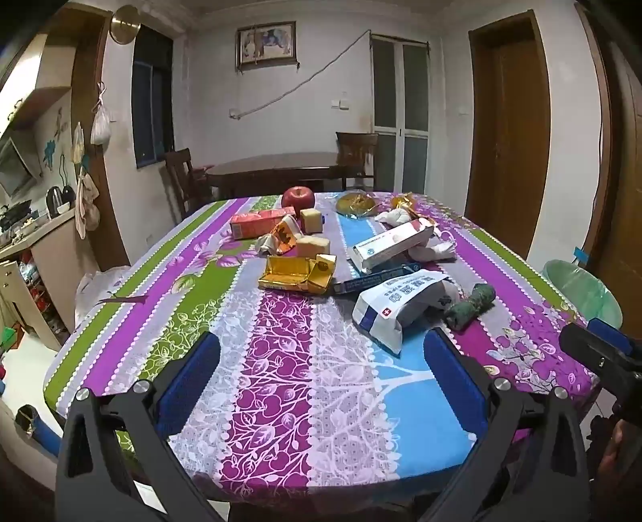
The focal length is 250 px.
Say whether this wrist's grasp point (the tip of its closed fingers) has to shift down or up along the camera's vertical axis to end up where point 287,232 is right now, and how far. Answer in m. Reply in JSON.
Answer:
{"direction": "up", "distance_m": 0.094}

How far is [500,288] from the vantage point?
280mm

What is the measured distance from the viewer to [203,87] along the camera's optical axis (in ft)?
6.158

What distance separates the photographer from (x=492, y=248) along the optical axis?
39.1 cm

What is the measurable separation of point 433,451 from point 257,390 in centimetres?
14.9

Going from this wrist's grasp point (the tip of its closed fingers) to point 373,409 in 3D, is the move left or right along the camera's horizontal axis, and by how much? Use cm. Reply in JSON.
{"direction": "right", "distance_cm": 3.8}

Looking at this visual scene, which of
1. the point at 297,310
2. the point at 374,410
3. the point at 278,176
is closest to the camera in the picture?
the point at 374,410

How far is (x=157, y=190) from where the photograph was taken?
1.642 m

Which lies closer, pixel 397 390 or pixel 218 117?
pixel 397 390

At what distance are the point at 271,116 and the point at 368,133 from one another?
1002 millimetres

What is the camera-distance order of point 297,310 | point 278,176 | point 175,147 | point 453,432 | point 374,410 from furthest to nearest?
point 175,147
point 278,176
point 297,310
point 374,410
point 453,432

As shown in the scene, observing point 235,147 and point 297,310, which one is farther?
point 235,147

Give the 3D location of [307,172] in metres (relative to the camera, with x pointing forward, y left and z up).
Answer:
(1.328, 0.095, 0.528)

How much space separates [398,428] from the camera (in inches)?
5.66

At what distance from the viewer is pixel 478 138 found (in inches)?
66.42

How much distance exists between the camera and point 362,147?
2260mm

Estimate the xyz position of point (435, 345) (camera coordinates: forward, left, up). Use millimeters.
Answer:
(89, -45, -32)

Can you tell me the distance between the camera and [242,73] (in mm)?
1861

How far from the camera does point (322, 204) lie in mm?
728

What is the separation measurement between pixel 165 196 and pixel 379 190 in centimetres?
219.2

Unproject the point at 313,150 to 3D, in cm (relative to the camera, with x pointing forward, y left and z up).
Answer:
(232.5, 10.2, 117.7)

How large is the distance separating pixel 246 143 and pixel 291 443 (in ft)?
8.677

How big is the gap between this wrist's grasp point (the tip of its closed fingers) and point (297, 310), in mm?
150

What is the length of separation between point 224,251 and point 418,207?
520mm

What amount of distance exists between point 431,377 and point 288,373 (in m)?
0.123

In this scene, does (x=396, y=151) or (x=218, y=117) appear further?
(x=396, y=151)

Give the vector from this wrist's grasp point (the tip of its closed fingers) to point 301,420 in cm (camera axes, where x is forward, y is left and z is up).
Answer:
(3.0, 1.7, -8.3)
